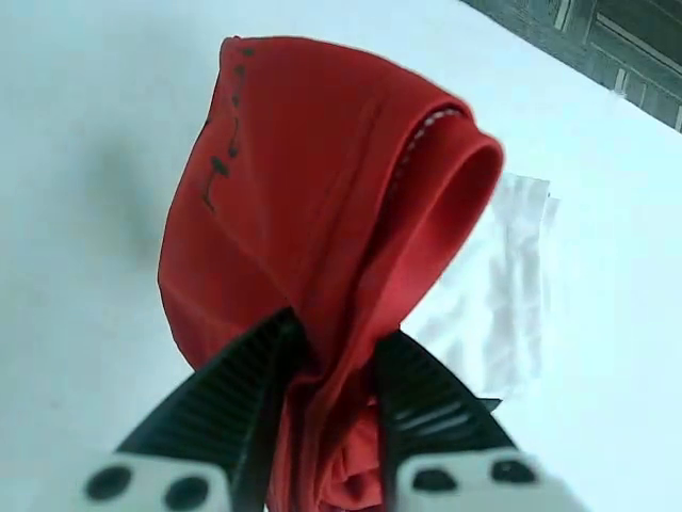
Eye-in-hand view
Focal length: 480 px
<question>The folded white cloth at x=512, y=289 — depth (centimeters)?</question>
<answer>34.6 cm</answer>
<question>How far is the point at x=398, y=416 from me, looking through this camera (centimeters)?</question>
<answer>9.1 cm</answer>
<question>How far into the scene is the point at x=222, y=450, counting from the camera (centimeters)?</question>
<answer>8.3 cm</answer>
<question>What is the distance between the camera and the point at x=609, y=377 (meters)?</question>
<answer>0.369 m</answer>
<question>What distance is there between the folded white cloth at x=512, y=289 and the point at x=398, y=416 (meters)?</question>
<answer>0.277 m</answer>
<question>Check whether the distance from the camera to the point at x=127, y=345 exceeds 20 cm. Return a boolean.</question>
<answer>true</answer>
